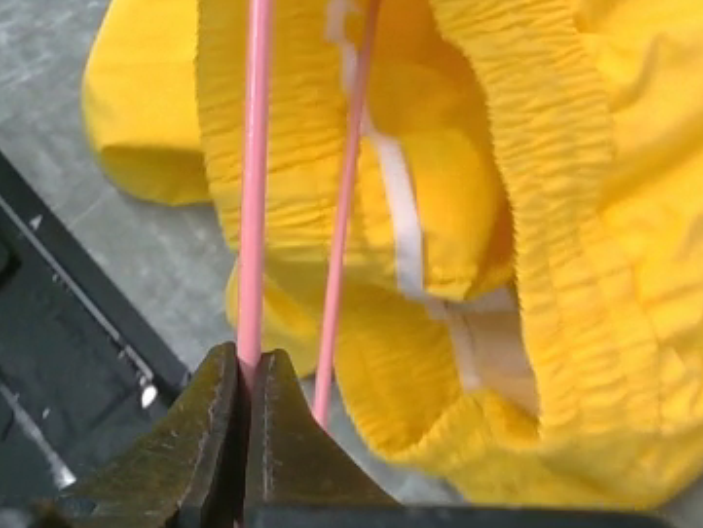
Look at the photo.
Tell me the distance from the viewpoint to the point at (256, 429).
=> 3.9 in
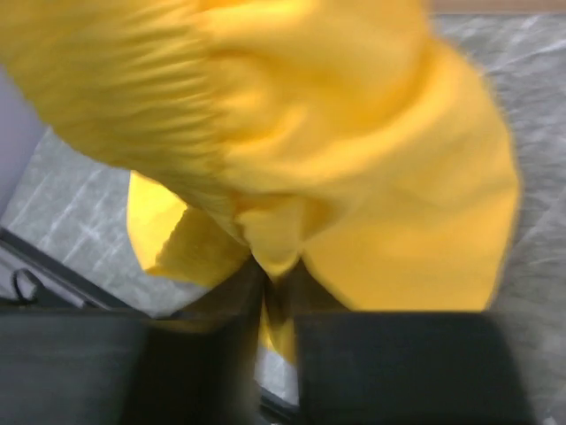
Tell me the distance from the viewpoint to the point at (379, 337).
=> 1.3 in
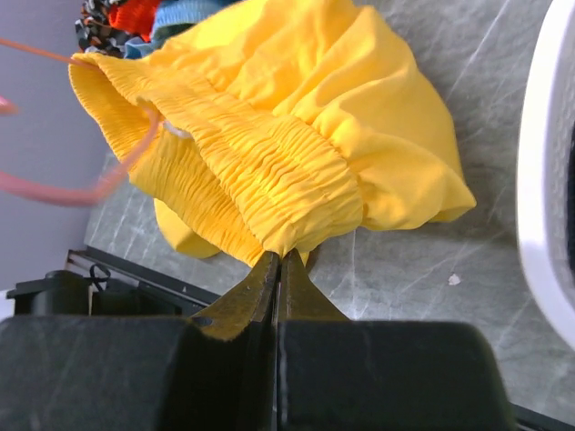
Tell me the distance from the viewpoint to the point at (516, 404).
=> 9.1 in
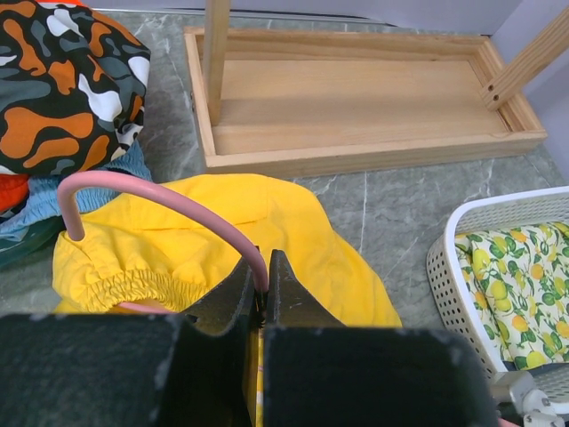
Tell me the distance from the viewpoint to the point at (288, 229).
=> 13.4 in
